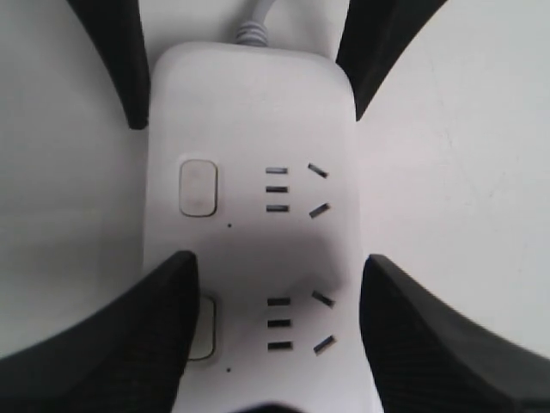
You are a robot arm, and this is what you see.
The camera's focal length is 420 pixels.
Compared with the jaws, the switch seen at (x=198, y=174) is off to the left.
According to the wrist camera, the switch seen at (x=198, y=174) sits relative to the claw's center line at 1.3 in up.
